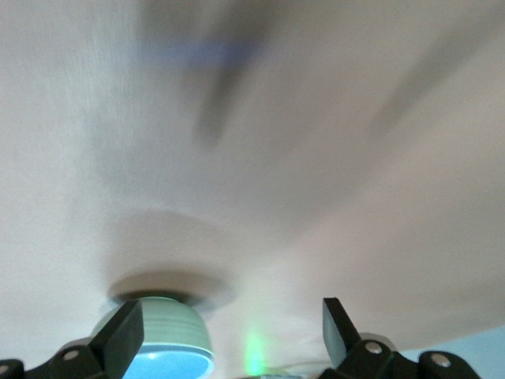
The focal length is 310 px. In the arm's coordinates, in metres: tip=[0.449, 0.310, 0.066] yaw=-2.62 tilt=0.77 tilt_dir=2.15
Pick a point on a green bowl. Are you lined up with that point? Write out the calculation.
Green bowl: at (155, 328)
Going straight down, the gripper lands at: (231, 195)
Offset right in the image ≈ -0.083 m
Offset up in the image ≈ -0.146 m
Image right, in the arm's axes = (cos(yaw), sin(yaw)) = (cos(-2.62), sin(-2.62)) = (-0.867, -0.498)
Image up, in the arm's axes = (-sin(yaw), cos(yaw)) = (0.498, -0.867)
Move = offset right * image right + offset up * image up = -0.083 * (-0.867, -0.498) + (-0.146) * (0.498, -0.867) = (-0.001, 0.168) m
Target = tip + move = (0.449, 0.310) + (-0.001, 0.168) = (0.448, 0.478) m
Distance to move = sqrt((-0.001)^2 + 0.168^2) = 0.168 m
Lined up (within 0.02 m)? 0.168 >= 0.02, so no
